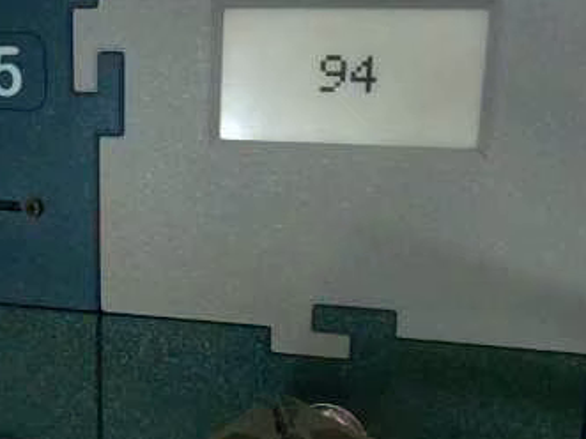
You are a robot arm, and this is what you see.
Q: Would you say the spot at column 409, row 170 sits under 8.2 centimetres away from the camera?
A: no
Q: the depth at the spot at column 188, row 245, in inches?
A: Close to 5.8 inches.
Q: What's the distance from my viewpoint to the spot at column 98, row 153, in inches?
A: Around 5.9 inches.
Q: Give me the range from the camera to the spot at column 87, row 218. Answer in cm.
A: Looks like 15.0 centimetres.
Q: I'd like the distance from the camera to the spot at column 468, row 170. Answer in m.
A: Around 0.139 metres.
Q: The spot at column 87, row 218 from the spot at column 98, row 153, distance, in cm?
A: roughly 1.3 centimetres
